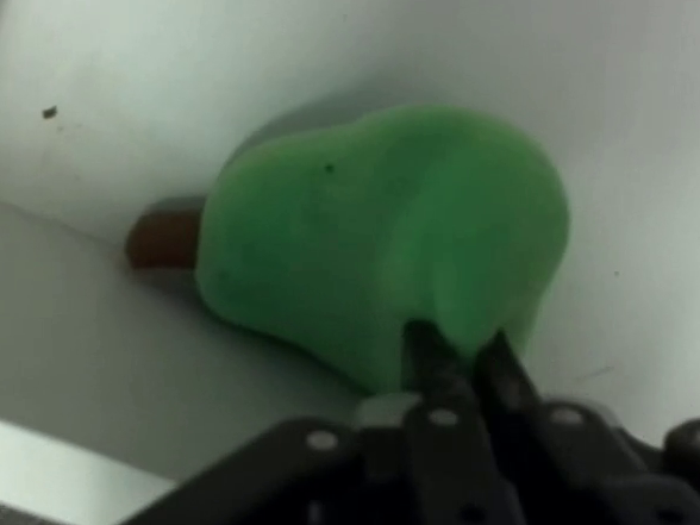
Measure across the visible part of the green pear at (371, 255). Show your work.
Actual size ~ 7.9 cm
Edge pixels: (202, 299), (568, 205)
Size in the image = sqrt((568 - 202)**2 + (299 - 205)**2) = 378 px
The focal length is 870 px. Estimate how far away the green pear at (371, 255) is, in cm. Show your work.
Depth = focal length * actual size / size in the image = 870 * 7.9 / 378 = 18.2 cm
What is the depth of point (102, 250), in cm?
20.7
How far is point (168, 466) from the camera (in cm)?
13.6
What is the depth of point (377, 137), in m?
0.171
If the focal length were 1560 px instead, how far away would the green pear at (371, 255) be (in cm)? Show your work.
Depth = focal length * actual size / size in the image = 1560 * 7.9 / 378 = 32.6 cm
